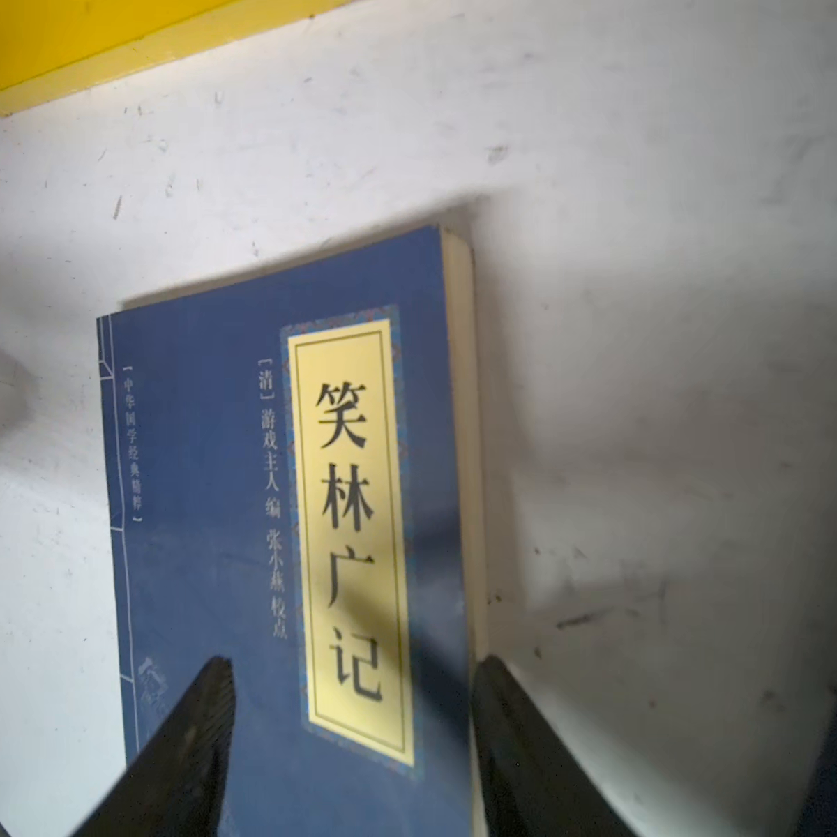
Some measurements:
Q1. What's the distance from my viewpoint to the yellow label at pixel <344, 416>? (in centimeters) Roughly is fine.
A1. I'd say 11 centimeters.

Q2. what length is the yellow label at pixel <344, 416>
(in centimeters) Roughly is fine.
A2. Approximately 9 centimeters.

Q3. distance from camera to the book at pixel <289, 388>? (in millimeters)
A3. The depth is 116 millimeters.

